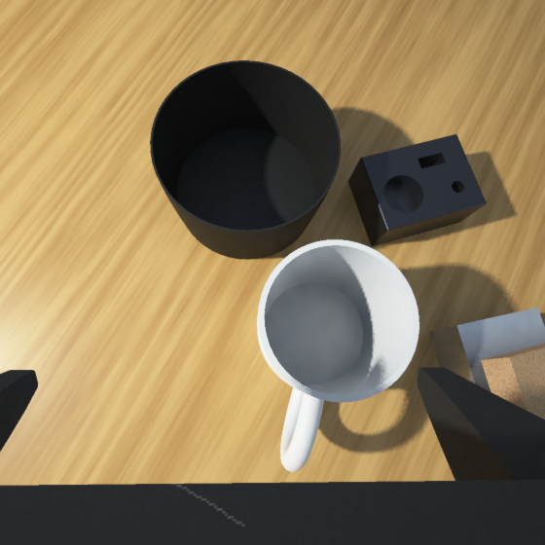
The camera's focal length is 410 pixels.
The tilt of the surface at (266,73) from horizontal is 89°.
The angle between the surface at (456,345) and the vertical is 0°.
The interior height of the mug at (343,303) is 73 mm.
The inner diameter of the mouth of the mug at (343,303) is 66 mm.
